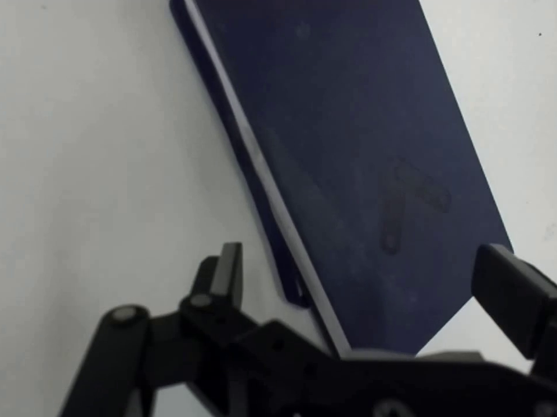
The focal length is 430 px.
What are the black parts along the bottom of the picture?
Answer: They are parts of the gripper, including its fingers.
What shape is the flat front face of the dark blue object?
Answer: It looks rectangular, with straight edges.
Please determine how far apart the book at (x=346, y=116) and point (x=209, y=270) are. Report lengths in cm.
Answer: about 10.9 centimeters
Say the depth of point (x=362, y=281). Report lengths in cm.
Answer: about 20.3 centimeters
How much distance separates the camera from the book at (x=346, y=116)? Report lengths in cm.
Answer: about 20.8 centimeters
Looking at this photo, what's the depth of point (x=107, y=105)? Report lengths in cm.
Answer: about 17.5 centimeters
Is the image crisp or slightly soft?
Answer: Slightly soft
